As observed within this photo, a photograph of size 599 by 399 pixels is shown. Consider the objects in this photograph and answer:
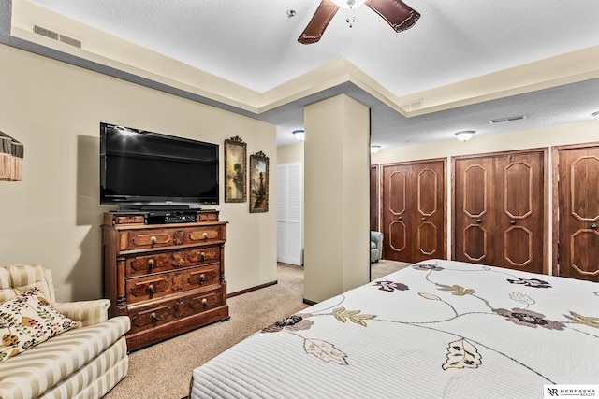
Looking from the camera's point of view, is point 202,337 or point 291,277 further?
point 291,277

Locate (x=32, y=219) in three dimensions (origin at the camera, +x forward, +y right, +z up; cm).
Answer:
(220, -217, -16)

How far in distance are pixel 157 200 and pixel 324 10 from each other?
215 cm

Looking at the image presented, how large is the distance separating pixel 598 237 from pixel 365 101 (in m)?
3.95

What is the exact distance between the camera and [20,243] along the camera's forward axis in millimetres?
2148

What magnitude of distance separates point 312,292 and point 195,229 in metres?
1.55

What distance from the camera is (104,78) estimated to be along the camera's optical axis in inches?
101

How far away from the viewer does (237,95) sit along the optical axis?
11.7 feet

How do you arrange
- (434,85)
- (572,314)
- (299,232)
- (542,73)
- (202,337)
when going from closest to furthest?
(572,314) → (202,337) → (542,73) → (434,85) → (299,232)

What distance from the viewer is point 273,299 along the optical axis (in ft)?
11.5

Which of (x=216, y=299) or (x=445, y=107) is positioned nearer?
(x=216, y=299)

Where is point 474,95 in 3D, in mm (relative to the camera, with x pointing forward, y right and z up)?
(3381, 2178, 1296)

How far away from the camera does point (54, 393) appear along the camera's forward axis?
1389 millimetres

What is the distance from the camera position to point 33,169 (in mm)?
2207

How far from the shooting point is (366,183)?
10.9ft

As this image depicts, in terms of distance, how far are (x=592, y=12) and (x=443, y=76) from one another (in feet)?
4.26

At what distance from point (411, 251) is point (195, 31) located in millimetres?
5232

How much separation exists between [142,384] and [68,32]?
113 inches

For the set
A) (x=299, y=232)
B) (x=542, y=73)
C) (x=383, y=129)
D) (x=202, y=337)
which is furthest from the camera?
(x=299, y=232)

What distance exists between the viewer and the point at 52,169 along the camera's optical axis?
7.52 feet

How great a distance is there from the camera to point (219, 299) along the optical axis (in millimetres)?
2811

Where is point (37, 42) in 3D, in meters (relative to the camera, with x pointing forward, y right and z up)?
(2.09, -2.01, 1.21)

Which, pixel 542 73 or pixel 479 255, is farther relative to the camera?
pixel 479 255
